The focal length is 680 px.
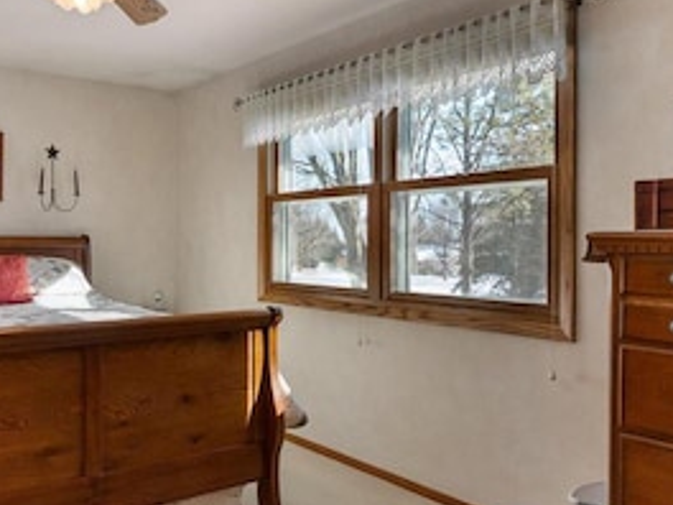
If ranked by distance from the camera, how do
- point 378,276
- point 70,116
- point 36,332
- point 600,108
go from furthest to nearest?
1. point 70,116
2. point 378,276
3. point 600,108
4. point 36,332

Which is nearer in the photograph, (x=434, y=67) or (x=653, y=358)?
(x=653, y=358)

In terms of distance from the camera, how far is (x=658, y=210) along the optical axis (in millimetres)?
2244

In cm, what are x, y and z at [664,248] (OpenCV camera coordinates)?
(86, -1, 204)

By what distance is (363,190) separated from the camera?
12.1 feet

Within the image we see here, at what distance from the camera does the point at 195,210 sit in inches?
194

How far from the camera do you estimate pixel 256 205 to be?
4.34 metres

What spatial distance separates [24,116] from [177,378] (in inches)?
109

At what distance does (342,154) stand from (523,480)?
6.14ft

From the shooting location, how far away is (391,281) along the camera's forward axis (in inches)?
140

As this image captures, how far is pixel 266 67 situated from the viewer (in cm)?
423

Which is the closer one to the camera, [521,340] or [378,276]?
[521,340]

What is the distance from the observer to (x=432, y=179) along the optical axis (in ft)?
11.0

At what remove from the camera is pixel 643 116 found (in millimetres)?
2629

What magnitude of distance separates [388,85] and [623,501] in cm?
203

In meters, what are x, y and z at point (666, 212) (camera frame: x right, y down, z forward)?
(0.94, -0.12, 2.23)

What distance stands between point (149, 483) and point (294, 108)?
227 cm

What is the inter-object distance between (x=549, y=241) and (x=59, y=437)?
2.02 metres

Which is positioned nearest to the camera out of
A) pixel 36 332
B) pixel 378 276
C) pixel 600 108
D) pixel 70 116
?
pixel 36 332

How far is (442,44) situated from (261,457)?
194 centimetres

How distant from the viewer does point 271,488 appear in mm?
2770

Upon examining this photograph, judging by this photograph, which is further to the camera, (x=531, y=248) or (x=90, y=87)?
(x=90, y=87)

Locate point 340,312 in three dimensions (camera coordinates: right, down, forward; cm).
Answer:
(-2, 33, 378)
